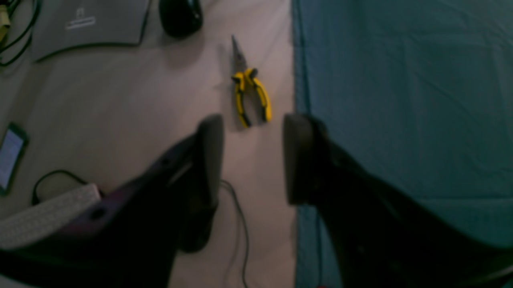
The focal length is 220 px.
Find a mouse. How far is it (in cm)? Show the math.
Pixel: (180, 17)
Edges: (160, 19), (202, 19)
Span in pixels = 202 - 160 = 42 px
Real span: about 7.4 cm
Depth = focal length * real span / span in pixels = 220 * 7.4 / 42 = 38.8 cm
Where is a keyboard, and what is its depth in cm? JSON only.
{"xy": [44, 216], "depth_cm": 37.6}
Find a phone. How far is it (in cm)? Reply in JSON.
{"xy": [10, 156], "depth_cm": 44.5}
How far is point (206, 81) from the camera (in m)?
0.386
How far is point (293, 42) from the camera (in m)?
0.370
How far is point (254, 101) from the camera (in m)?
0.368
